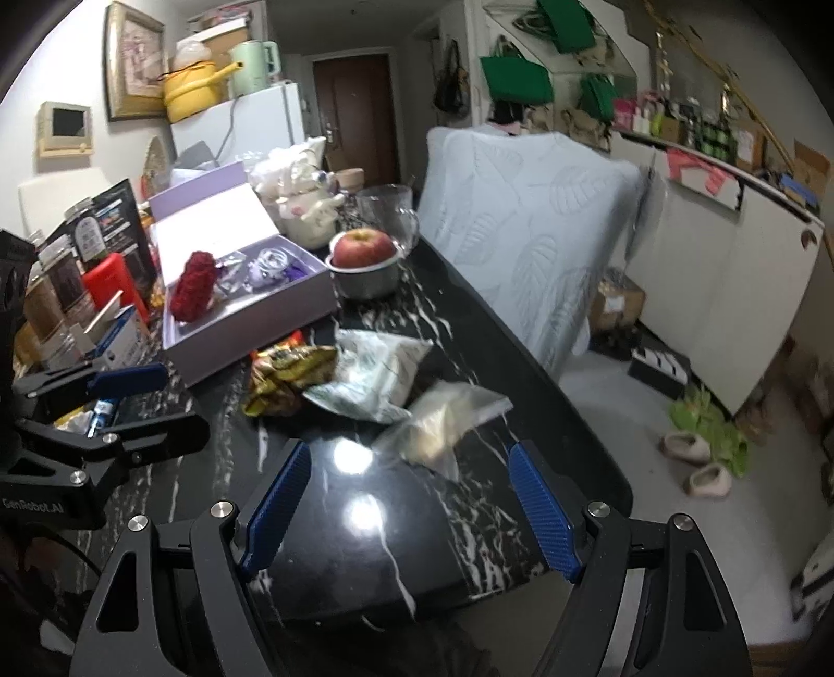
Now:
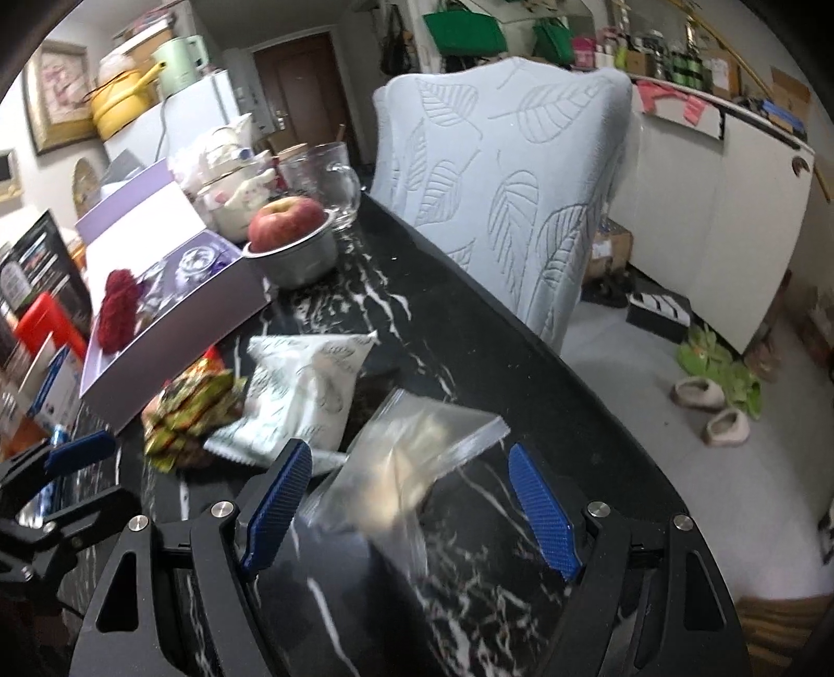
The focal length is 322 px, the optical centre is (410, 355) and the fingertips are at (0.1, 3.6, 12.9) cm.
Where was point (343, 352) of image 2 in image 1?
[412, 349]
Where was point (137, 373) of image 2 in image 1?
[215, 342]
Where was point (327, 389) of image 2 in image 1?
[401, 369]
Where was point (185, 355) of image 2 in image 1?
[260, 336]
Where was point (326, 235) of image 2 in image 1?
[394, 265]
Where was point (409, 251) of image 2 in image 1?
[452, 288]
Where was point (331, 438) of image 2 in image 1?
[401, 400]
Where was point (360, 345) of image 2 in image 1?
[422, 347]
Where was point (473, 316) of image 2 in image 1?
[496, 344]
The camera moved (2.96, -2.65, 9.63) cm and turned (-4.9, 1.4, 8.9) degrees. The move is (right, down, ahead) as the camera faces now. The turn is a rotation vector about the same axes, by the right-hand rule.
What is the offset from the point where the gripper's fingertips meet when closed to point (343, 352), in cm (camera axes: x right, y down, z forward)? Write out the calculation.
Match in image 1: (412, 349)
Lens distortion: small
Without the rotation = (412, 349) rotated by (4.9, -1.4, -8.9) degrees = (401, 322)
Parallax in x = 401 − 343 = 58 px
Pixels from centre = 401 − 410 = -9 px
Depth = (focal length × move right − pixels from centre × move ahead) ÷ parallax = (322 × 2.96 − (-9) × 9.63) ÷ 58 = (953.12 − (-86.67)) ÷ 58 = 1039.79 ÷ 58 = 17.9 cm
Right of the camera = (x − centre x) × depth ÷ focal length = (343 − 410) × 17.9 ÷ 322 = -3.7 cm
Down from the camera = (y − centre y) × depth ÷ focal length = (352 − 355) × 17.9 ÷ 322 = -0.2 cm
From the fingertips = (right, down, depth) − fingertips = (-3.7, -0.2, 17.9) − (0.1, 3.6, 12.9) = (-3.8, -3.8, 5.0) cm
Between the fingers? no
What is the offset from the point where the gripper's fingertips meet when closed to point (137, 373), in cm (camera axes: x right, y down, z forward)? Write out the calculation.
Match in image 1: (215, 342)
Lens distortion: too large to triangulate
Depth by eye ≈ 21.7 cm
Right of the camera ≈ -25.1 cm
Down from the camera ≈ 1.6 cm
From the fingertips = (right, down, depth) − fingertips = (-25.1, 1.6, 21.7) − (0.1, 3.6, 12.9) = (-25.2, -2.0, 8.8) cm
Between the fingers? no
